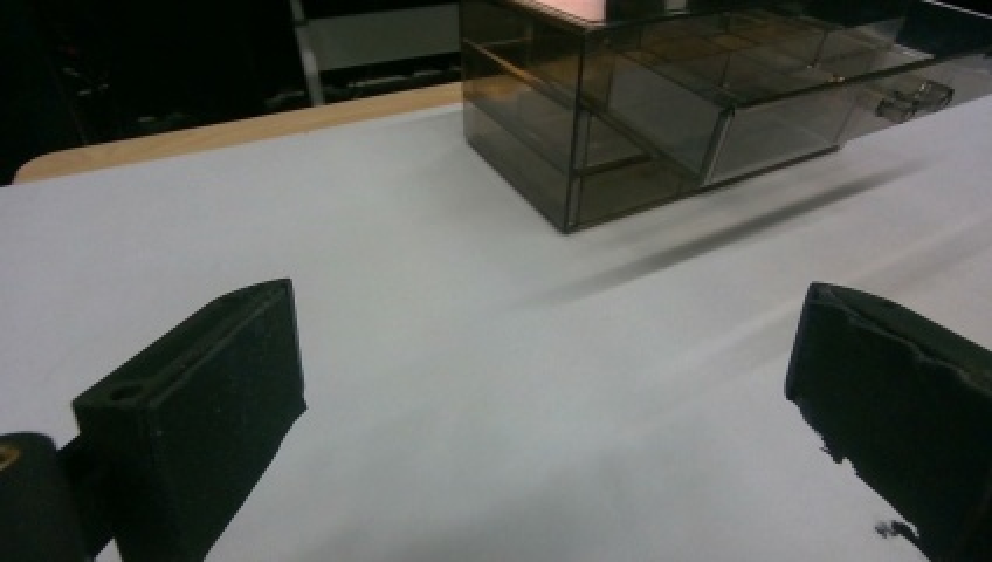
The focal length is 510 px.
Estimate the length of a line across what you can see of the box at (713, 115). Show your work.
Real size ~ 24.6 cm
Edge pixels: (464, 115), (922, 115)
Apparent size = 922 - 464 = 458 px
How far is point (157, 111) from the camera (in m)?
1.661
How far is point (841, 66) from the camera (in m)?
0.292
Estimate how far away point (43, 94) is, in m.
1.107
